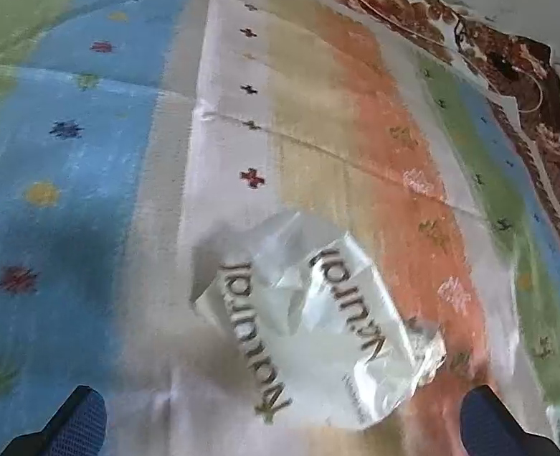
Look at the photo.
**In this photo, does point (x=351, y=414) lie less than 10 centimetres from the point the shot was taken from? Yes or no?**
No

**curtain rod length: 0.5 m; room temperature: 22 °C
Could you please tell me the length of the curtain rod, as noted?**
0.5 m

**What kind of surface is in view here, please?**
A striped, patterned fabric

**Point (x=171, y=201) — depth? Round it. Don't use digits.**
Twenty-eight centimetres

**What depth would a depth sensor at the camera report for the crumpled white wrapper @ (x=318, y=327)? Round it. Don't use digits.**
Twenty-two centimetres

**Depth of point (x=114, y=58) from the viewer? Round it. Don't use digits.**
Thirty-four centimetres

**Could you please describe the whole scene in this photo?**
A crumpled, whitish wrapper with the word "Natural" printed on it lies on a fabric with wide stripes in blue, white, yellow, orange and green, decorated with small star-like and cross-like motifs. Two dark gripper tips show at the bottom corners, and a brown and white patterned material is visible at the top right.

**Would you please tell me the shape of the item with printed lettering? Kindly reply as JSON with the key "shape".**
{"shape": "irregular, crumpled"}

